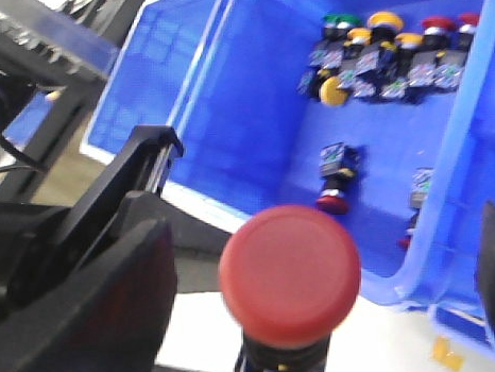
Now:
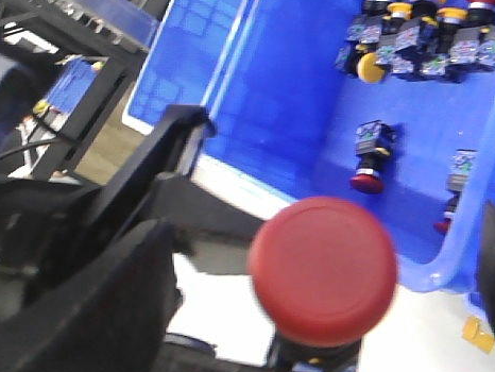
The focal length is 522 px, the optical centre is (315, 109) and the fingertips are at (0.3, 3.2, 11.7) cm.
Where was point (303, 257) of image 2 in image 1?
[274, 260]
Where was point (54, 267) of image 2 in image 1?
[23, 287]
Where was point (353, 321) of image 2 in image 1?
[319, 320]
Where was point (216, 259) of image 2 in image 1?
[185, 275]
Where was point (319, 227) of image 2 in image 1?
[289, 232]
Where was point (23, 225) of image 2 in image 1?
out of view
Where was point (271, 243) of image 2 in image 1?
[244, 248]
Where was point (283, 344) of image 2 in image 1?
[250, 354]
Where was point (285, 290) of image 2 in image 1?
[253, 293]
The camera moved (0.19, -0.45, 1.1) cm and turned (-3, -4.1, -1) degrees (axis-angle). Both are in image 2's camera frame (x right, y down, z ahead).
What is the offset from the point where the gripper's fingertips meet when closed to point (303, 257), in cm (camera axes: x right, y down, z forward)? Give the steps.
In image 1: (274, 260)
Lens distortion: small
Without the rotation = (274, 260) rotated by (3, 4.1, 1) degrees = (309, 230)
Disparity in y = 230 − 257 = -27 px
Pixels from centre = 230 − 109 = 121 px
Depth = (focal length × move down − pixels from centre × move ahead) ÷ disparity = (522 × (-0.45) − 121 × 1.1) ÷ (-27) = (-234.9 − 133.1) ÷ (-27) = -368 ÷ (-27) = 13.6 cm
Right of the camera = (x − centre x) × depth ÷ focal length = (303 − 315) × 13.6 ÷ 522 = -0.3 cm
Down from the camera = (y − centre y) × depth ÷ focal length = (257 − 109) × 13.6 ÷ 522 = 3.9 cm
From the fingertips = (right, down, depth) − fingertips = (-0.3, 3.9, 13.6) − (0.3, 3.2, 11.7) = (-0.6, 0.7, 1.9) cm
Would closing now pinch that exact spot? no
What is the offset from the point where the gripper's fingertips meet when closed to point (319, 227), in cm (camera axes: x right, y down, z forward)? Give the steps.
In image 1: (289, 232)
Lens distortion: small
Without the rotation = (289, 232) rotated by (3, 4.1, 1) degrees = (325, 203)
Disparity in y = 203 − 227 = -24 px
Pixels from centre = 203 − 109 = 94 px
Depth = (focal length × move down − pixels from centre × move ahead) ÷ disparity = (522 × (-0.45) − 94 × 1.1) ÷ (-24) = (-234.9 − 103.4) ÷ (-24) = -338.3 ÷ (-24) = 14.1 cm
Right of the camera = (x − centre x) × depth ÷ focal length = (319 − 315) × 14.1 ÷ 522 = 0.1 cm
Down from the camera = (y − centre y) × depth ÷ focal length = (227 − 109) × 14.1 ÷ 522 = 3.2 cm
From the fingertips = (right, down, depth) − fingertips = (0.1, 3.2, 14.1) − (0.3, 3.2, 11.7) = (-0.2, 0.0, 2.4) cm
Would closing now pinch that exact spot? no
